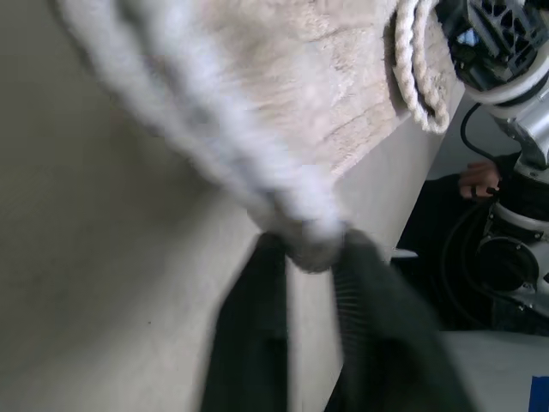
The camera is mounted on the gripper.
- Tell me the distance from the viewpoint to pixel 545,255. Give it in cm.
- 32.3 cm.
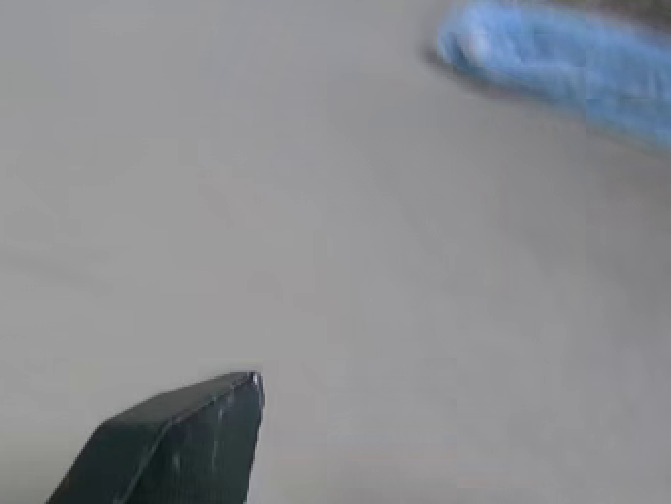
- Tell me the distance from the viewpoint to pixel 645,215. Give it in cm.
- 28.1 cm.
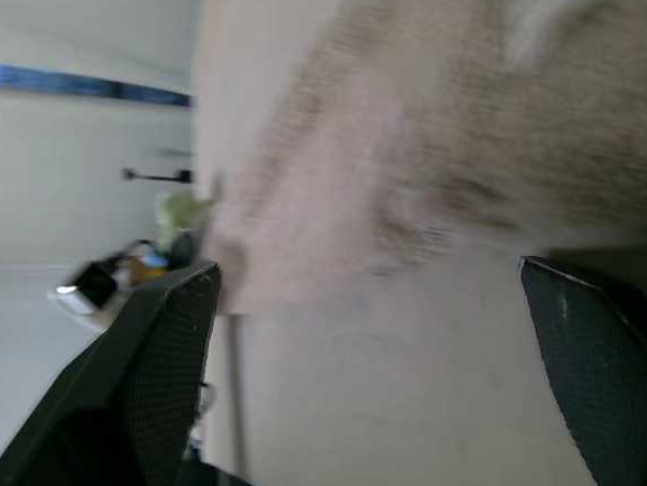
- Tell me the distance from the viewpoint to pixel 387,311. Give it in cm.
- 16.4 cm.
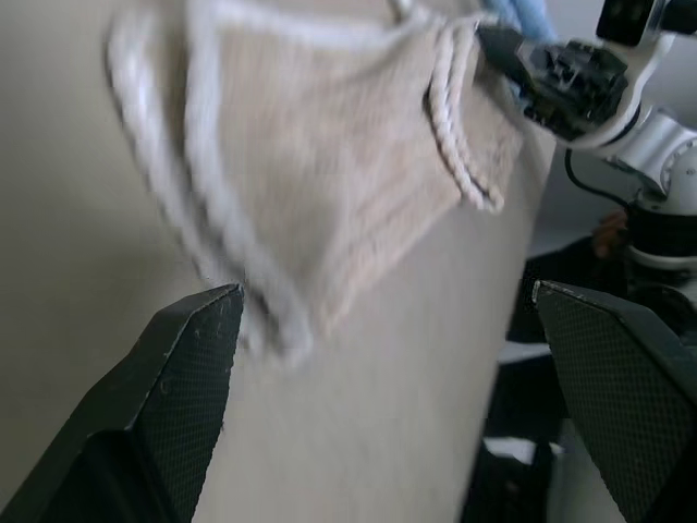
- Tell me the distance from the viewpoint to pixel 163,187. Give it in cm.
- 12.1 cm.
